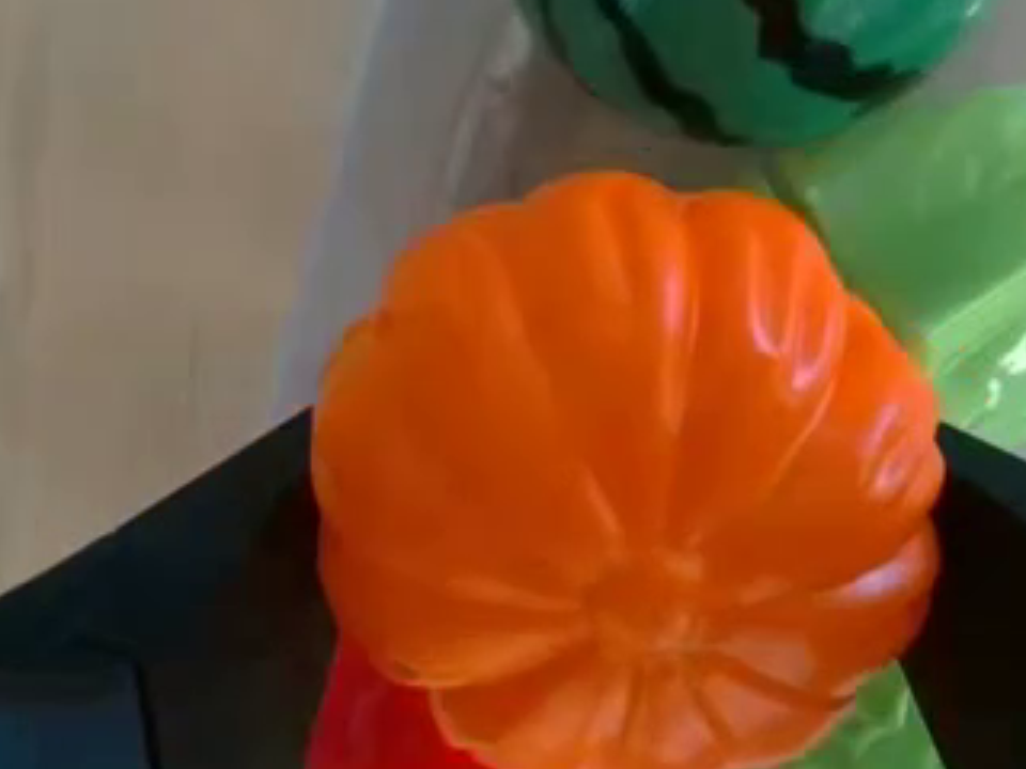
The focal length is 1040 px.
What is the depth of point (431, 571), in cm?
7.6
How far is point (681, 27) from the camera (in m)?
0.11
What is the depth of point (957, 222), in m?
0.12
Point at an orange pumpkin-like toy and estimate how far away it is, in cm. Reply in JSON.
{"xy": [617, 472], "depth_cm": 7.4}
